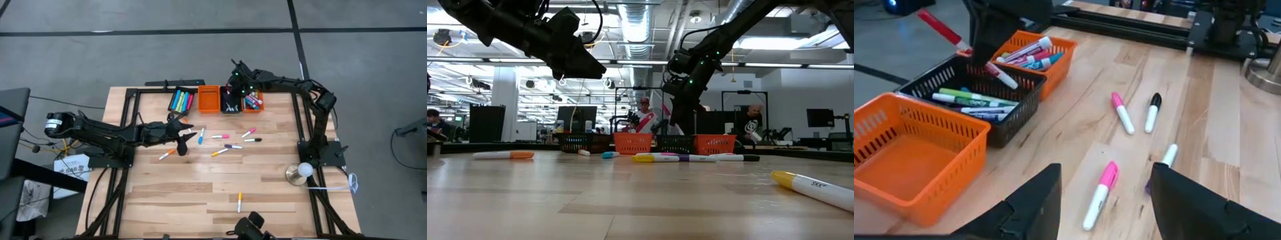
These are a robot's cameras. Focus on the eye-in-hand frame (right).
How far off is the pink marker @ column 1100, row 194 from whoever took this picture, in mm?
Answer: 291 mm
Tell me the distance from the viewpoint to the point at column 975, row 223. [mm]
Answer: 63 mm
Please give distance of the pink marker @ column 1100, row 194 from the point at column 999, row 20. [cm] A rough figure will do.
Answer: 20 cm
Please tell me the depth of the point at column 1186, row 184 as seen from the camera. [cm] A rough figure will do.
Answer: 8 cm
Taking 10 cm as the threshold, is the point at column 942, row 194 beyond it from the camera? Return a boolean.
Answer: true
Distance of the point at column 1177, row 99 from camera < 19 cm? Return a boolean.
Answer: false
